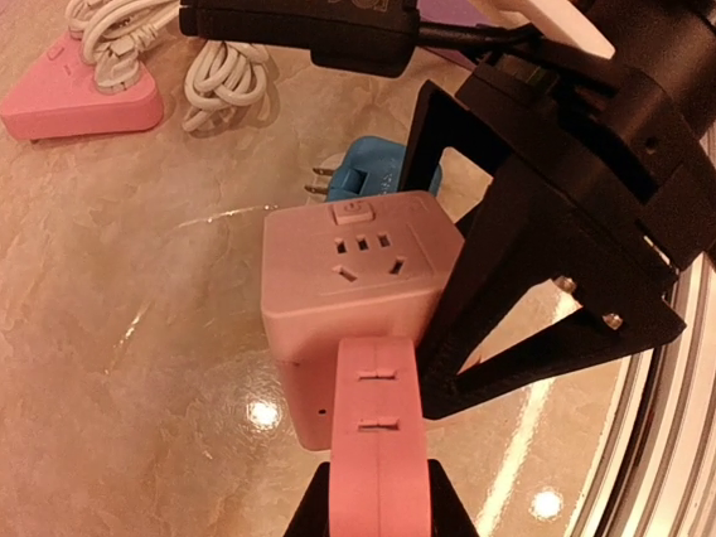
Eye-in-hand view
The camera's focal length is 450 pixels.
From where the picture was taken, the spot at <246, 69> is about 27.0 cm away.
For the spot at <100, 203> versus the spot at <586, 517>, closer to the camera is the spot at <586, 517>.
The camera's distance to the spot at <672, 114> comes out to 6.1 cm.
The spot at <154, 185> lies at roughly 27.5 cm from the camera.
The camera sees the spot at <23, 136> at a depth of 26.5 cm.
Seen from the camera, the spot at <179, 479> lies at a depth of 22.1 cm.
